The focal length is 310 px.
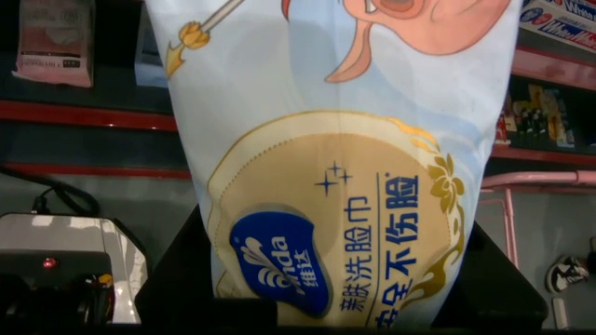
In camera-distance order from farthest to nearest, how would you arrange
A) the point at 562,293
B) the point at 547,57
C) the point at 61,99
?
the point at 562,293, the point at 61,99, the point at 547,57

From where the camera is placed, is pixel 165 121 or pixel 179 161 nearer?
pixel 165 121

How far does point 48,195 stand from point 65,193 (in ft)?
0.147

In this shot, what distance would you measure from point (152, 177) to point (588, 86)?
1.123m

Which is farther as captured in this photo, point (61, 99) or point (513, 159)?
point (513, 159)

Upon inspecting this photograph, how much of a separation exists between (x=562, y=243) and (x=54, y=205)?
2.265 metres

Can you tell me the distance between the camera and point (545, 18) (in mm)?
403

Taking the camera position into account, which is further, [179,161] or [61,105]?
[179,161]

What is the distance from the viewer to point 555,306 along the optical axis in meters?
1.459

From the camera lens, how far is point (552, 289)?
58.41 inches

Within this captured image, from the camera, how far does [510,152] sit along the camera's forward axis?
957 millimetres

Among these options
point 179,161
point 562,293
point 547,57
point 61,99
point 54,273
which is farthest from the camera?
point 562,293

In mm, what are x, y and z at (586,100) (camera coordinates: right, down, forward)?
(1051, -236, 1082)

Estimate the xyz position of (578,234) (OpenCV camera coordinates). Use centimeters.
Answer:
(153.4, 36.8, 162.0)

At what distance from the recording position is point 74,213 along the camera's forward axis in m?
0.968

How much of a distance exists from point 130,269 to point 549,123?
1.389m

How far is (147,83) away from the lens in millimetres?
647

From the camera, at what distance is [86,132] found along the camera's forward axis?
0.925m

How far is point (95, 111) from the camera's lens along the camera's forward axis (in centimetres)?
62.8

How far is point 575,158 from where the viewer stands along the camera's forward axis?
3.400 feet

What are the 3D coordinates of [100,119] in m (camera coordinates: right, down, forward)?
(-0.407, -0.099, 0.643)

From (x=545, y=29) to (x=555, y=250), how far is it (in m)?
1.644

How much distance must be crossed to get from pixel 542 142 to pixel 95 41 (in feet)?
4.239
